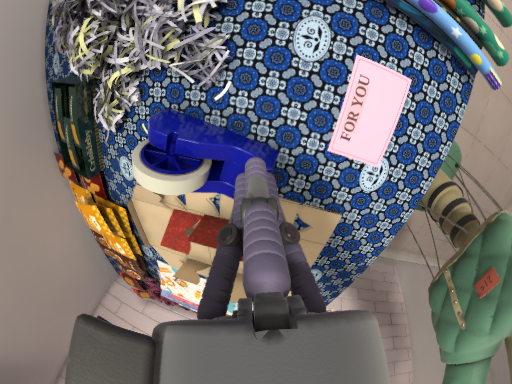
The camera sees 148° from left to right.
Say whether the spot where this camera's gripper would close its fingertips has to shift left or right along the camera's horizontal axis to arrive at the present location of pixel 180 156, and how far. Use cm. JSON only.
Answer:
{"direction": "left", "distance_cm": 8.8}

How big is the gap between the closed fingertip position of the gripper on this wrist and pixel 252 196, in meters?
0.037

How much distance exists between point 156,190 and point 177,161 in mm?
48

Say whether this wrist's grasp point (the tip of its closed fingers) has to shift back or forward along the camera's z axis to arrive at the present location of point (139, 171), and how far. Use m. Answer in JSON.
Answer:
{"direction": "forward", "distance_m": 0.047}

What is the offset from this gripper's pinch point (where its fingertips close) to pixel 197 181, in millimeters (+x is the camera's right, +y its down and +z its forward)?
(-62, -6, 75)

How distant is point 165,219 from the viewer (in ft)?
1.269

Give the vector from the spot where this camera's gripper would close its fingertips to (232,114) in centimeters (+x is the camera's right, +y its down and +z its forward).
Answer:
(-3.0, -9.4, 10.9)

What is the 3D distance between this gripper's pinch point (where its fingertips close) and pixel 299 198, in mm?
172

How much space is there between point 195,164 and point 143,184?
6.7cm

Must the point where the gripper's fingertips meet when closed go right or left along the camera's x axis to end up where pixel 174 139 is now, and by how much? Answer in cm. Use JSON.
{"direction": "left", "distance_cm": 9.3}

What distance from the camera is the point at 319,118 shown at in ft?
0.717

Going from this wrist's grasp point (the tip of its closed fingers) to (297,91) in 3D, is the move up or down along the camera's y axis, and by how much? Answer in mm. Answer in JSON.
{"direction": "up", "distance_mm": 111}

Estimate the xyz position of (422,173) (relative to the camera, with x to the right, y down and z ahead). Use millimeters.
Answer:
(241, -27, 216)

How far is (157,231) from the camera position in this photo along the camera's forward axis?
422mm

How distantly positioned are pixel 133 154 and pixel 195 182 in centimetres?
8.1

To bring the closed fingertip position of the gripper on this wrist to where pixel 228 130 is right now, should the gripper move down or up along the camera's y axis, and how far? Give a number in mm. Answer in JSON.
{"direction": "up", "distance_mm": 74}

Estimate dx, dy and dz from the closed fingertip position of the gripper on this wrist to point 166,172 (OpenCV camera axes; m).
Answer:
(-0.090, -0.014, 0.055)

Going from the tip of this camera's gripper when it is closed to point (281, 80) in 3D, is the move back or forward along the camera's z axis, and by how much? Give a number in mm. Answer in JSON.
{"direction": "forward", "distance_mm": 72}

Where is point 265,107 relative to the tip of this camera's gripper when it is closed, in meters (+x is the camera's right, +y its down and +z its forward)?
(0.012, -0.097, 0.095)

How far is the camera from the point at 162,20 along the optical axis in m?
0.151
